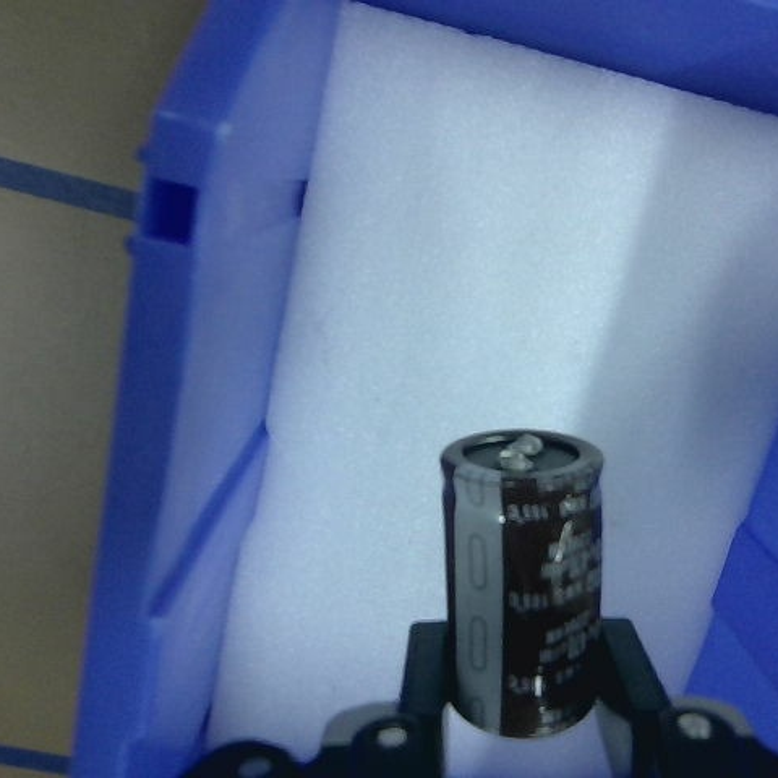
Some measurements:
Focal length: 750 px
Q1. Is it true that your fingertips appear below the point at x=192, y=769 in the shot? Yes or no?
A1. no

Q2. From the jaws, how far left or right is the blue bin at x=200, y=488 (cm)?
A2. left 8.0 centimetres

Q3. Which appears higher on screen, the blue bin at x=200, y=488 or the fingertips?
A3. the blue bin at x=200, y=488

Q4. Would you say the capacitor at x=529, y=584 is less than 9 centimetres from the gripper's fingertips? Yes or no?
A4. yes

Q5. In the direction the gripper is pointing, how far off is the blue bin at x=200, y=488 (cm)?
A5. 3.6 centimetres

